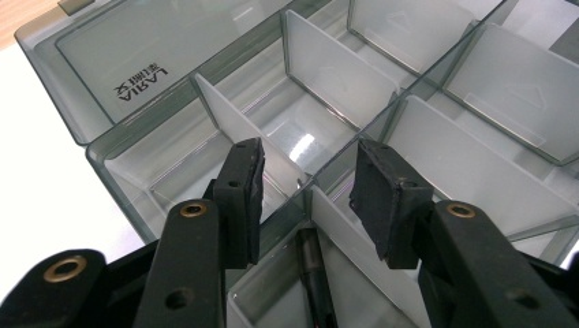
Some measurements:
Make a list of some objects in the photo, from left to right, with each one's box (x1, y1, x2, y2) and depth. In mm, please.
clear plastic organizer box: [16, 0, 579, 327]; 156 mm
black pen: [295, 228, 337, 328]; 106 mm

